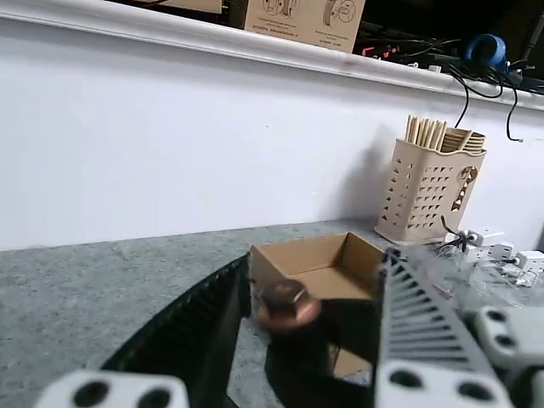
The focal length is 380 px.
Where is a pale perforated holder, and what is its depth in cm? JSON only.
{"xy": [429, 184], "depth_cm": 54.4}
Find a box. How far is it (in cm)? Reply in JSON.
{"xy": [324, 23], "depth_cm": 53.5}
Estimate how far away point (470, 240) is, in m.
0.535
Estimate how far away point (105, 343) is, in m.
0.310
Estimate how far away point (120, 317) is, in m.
0.341
